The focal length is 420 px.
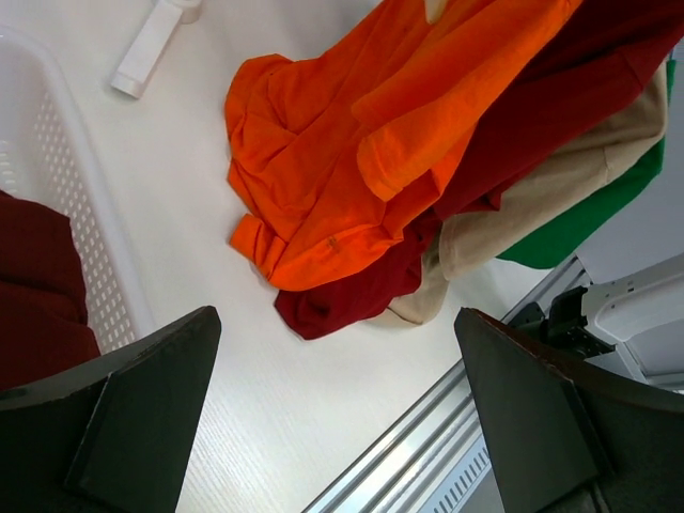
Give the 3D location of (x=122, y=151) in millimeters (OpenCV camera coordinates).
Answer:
(-236, -117, 441)

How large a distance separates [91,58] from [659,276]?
678 millimetres

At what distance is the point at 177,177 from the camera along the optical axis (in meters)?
0.462

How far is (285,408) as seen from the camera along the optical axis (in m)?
0.435

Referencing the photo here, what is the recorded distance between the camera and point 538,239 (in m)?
0.526

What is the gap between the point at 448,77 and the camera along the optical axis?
12.25 inches

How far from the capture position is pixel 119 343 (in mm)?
319

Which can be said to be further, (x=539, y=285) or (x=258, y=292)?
(x=539, y=285)

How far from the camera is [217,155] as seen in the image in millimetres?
497

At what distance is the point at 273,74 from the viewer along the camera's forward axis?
1.825 ft

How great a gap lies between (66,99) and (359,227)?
296mm

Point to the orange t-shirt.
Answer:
(353,161)

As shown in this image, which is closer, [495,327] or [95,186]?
[495,327]

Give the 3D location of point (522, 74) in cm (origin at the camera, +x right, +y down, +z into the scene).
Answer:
(15.5, -16.1, 35.8)

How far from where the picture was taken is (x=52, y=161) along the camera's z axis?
0.346 meters

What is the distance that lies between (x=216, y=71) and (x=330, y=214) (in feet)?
0.827

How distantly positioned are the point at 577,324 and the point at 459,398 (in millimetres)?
178

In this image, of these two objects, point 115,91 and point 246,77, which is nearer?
point 115,91
